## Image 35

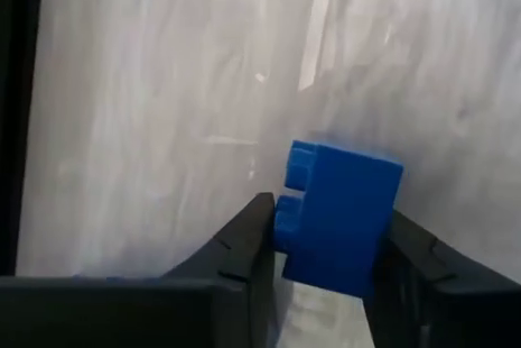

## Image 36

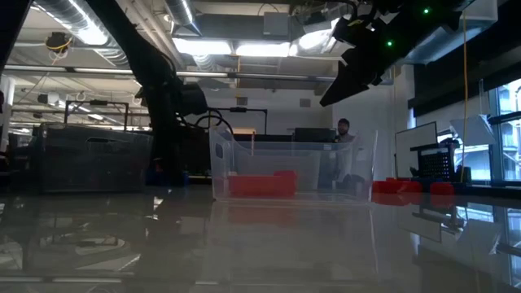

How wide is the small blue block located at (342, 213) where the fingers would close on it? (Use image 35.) To fit around the small blue block located at (342, 213), the fingers should spread 25 mm.
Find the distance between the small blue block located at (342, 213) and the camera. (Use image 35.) The small blue block located at (342, 213) is at a depth of 79 mm.
